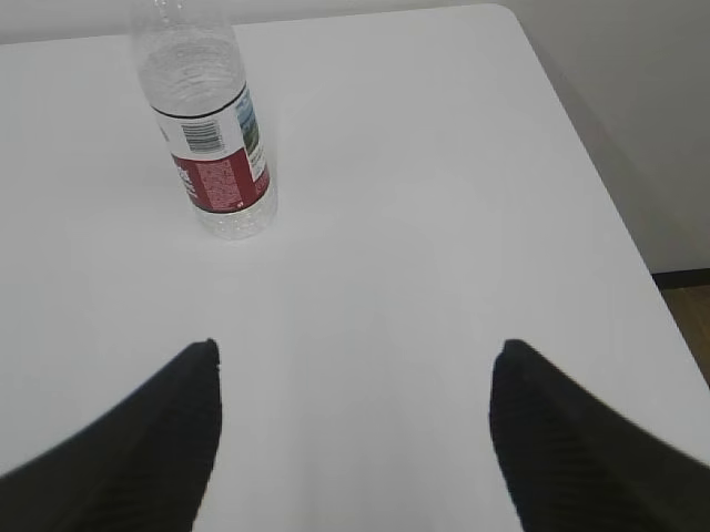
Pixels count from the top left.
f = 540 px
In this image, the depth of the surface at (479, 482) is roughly 301 mm.
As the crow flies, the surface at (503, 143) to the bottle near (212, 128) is 262 mm.
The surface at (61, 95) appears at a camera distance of 534 mm.
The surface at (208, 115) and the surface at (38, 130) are 269 mm apart.
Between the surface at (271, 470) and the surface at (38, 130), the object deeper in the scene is the surface at (38, 130).
